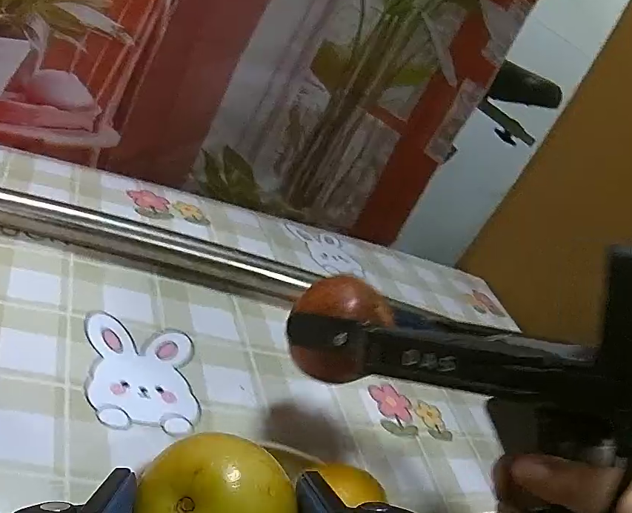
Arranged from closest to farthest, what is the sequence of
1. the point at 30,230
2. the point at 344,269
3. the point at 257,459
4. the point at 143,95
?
the point at 257,459 < the point at 30,230 < the point at 344,269 < the point at 143,95

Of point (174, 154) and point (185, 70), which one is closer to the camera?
point (185, 70)

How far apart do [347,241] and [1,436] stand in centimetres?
48.8

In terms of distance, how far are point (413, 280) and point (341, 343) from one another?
414mm

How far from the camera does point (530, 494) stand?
240 millimetres

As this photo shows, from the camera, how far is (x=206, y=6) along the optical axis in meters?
0.632

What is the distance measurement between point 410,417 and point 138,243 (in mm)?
253

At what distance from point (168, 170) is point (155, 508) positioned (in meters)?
0.683

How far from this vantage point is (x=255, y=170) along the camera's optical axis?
80.6 cm

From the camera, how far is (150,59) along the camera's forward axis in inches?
25.48

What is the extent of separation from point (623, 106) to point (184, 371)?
0.698 m

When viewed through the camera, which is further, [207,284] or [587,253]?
[587,253]

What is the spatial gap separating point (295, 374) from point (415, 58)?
56.7cm

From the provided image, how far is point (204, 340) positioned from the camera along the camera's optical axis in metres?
0.377

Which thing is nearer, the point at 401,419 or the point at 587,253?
the point at 401,419

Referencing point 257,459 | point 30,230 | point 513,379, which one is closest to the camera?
point 257,459

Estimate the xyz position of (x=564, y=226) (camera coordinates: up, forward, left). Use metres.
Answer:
(0.056, 0.755, -0.366)

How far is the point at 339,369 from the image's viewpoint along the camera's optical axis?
276mm

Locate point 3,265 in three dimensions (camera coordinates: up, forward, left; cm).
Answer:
(0.0, 33.1, 20.8)

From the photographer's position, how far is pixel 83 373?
29.5 cm

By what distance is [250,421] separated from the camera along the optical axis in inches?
13.17

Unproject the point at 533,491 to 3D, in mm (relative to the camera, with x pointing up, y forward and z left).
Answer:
(-107, 236, -109)

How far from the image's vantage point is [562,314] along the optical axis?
0.769 meters
